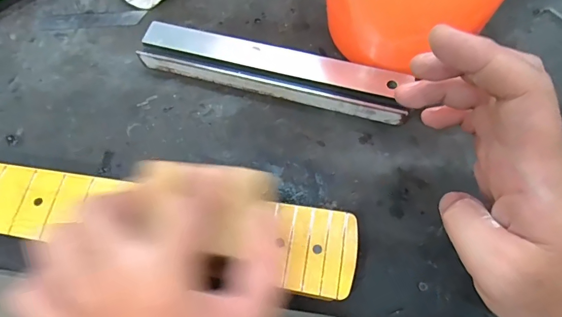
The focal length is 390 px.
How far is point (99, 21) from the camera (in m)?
0.38
